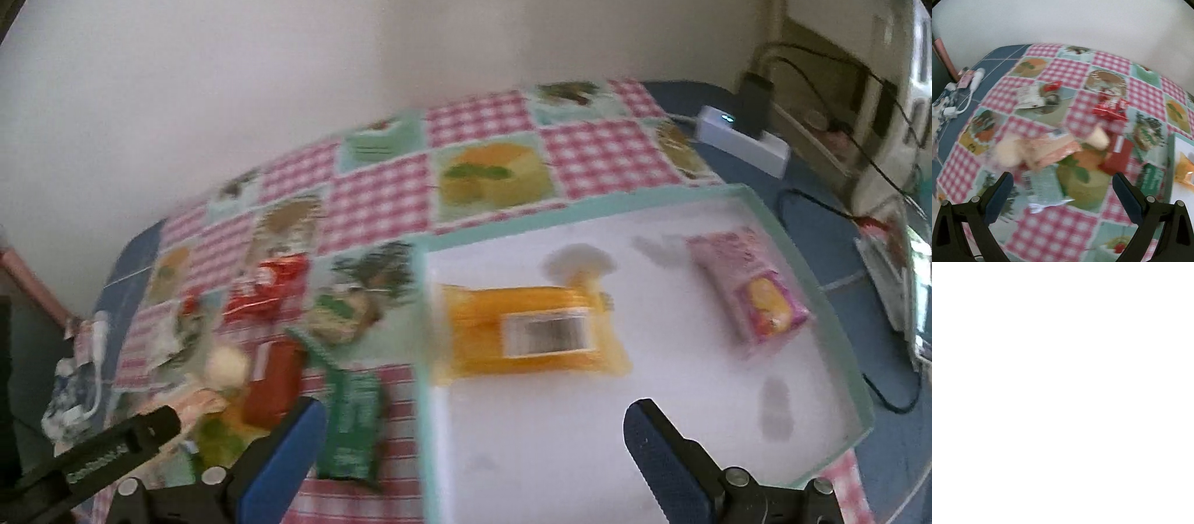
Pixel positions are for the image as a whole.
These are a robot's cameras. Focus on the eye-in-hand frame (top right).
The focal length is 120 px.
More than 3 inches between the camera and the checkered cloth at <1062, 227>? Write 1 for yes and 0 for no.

1

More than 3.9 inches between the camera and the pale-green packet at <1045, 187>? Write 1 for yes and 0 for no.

1

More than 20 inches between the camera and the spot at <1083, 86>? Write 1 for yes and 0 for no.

0

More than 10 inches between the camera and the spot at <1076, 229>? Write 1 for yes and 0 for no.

0

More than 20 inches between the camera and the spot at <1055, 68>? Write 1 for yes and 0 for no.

0

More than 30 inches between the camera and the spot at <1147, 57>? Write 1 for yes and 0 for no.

0

